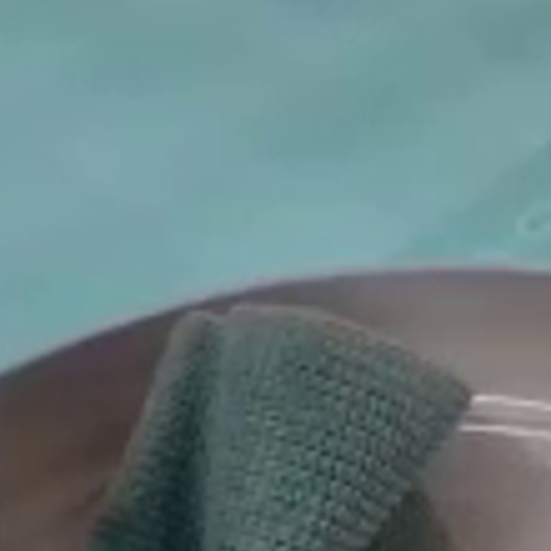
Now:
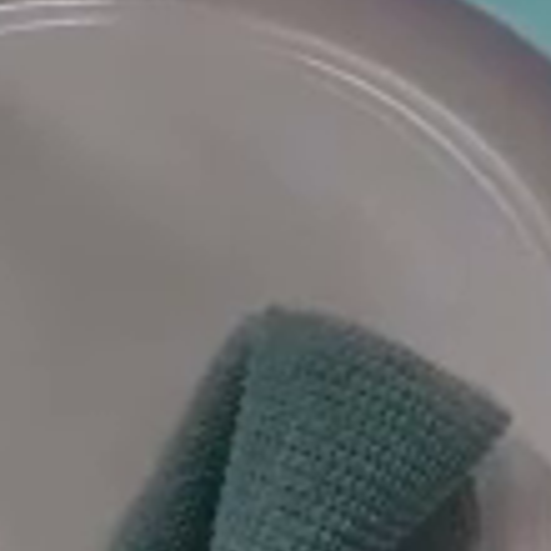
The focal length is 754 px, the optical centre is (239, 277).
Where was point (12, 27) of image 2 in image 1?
hidden
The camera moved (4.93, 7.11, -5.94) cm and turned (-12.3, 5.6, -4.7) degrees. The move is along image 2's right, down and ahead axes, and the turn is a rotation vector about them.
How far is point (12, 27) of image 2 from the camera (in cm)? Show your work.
Match in image 1: hidden, so can't triangulate
Estimated depth: about 20.6 cm
